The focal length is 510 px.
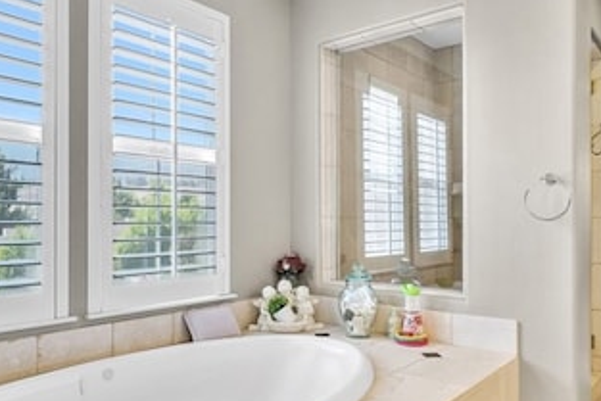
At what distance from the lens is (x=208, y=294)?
2555 mm

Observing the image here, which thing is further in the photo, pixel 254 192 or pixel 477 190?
pixel 254 192

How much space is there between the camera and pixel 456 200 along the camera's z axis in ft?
8.14

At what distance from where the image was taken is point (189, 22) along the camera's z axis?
2516 mm

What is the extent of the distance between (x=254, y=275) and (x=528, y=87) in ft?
5.45

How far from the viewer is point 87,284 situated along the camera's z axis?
209 cm

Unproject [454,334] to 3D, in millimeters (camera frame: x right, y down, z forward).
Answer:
(728, 636, 2343)

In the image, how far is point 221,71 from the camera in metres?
2.66

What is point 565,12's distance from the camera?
2091mm

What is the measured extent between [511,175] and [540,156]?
14 centimetres

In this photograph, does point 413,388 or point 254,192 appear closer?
point 413,388

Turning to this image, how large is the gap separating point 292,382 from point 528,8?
1909mm

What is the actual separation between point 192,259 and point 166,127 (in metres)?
0.65

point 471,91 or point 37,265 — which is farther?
point 471,91

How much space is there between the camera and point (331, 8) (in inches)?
115

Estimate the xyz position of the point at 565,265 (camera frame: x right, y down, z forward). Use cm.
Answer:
(109, 27, 204)

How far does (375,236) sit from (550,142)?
1.10 metres

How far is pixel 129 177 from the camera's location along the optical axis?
2.24 metres

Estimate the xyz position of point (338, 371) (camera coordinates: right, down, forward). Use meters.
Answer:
(0.16, 0.68, 1.98)

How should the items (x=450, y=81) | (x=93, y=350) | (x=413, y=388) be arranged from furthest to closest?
(x=450, y=81) > (x=93, y=350) > (x=413, y=388)

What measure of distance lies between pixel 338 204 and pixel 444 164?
67 cm

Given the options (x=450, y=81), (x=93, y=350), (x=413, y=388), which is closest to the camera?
(x=413, y=388)

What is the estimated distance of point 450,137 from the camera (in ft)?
8.40
